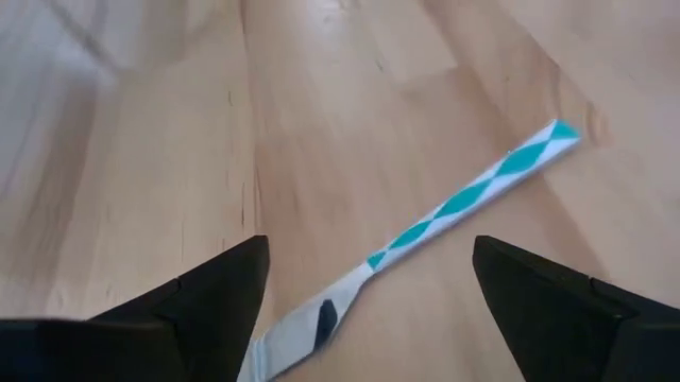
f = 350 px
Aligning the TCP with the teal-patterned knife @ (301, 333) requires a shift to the left.
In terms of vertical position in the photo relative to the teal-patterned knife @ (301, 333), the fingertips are further up.
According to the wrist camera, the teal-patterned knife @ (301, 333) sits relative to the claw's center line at 4.8 centimeters down.
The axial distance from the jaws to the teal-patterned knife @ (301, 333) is 1.8 centimeters.
